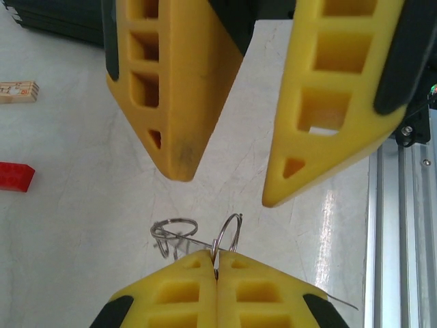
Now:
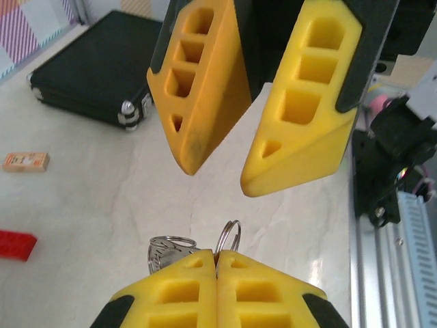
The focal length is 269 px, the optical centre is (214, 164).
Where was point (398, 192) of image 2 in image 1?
[430, 109]
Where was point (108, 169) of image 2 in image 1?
[103, 96]
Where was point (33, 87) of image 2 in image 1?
[7, 6]
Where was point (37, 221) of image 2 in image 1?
[32, 153]
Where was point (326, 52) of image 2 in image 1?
moved
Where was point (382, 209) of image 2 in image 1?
[409, 128]
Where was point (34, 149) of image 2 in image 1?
[21, 78]
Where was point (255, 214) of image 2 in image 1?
[265, 138]
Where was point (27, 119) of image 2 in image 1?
[9, 45]
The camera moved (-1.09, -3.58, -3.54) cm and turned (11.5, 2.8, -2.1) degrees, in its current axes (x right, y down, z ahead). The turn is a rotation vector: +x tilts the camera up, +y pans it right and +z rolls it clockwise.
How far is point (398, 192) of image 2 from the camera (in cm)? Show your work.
Same point in image 1: (430, 109)
Lens distortion: small
With the camera's turn undone = (430, 109) rotated by (-11.5, -2.8, 2.1) degrees = (407, 172)
Shift in y = 172 - 192 = -20 px
Pixels from centre = 172 - 164 = 8 px
Depth = (focal length * move down - pixels from centre * move ahead) / shift = (269 * (-3.58) - 8 * (-3.54)) / (-20) = (-963.02 - (-28.32)) / (-20) = -934.7 / (-20) = 46.7 cm
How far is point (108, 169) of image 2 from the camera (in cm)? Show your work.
Same point in image 1: (103, 96)
Lens distortion: small
With the camera's turn undone = (103, 96) rotated by (-11.5, -2.8, 2.1) degrees = (93, 146)
Shift in y = 146 - 169 = -23 px
Pixels from centre = 146 - 164 = -18 px
Depth = (focal length * move down - pixels from centre * move ahead) / shift = (269 * (-3.58) - (-18) * (-3.54)) / (-23) = (-963.02 - 63.72) / (-23) = -1026.74 / (-23) = 44.6 cm
